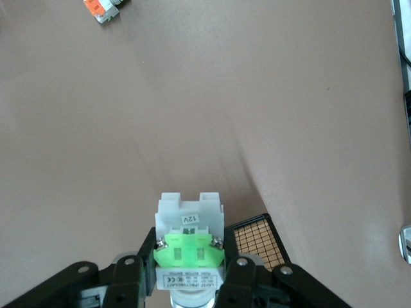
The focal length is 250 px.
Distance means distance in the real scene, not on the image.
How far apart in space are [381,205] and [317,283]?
46.5 centimetres

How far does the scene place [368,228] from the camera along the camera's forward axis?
479mm

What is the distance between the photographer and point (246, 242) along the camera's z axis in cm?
43.8

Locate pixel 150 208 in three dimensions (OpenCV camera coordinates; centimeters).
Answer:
(-11.0, 9.9, 47.6)

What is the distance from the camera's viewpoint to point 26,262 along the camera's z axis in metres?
0.510

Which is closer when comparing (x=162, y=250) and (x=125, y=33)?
(x=162, y=250)

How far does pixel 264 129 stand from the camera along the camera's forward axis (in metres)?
0.436

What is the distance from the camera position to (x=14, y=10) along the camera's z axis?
1.301ft

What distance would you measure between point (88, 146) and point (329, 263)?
521 mm

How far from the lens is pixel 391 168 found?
0.449m

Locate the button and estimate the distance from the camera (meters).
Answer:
(189, 247), 0.129 meters

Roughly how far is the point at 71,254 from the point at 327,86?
1.908ft

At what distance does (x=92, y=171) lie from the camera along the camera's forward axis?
0.460 metres

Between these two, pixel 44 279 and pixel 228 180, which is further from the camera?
pixel 44 279

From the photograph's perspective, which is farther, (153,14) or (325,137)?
(325,137)

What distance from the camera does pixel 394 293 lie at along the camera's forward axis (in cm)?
51.4

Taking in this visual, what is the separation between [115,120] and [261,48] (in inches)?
10.86

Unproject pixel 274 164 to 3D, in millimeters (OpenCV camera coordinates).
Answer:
(121, 13, 450)
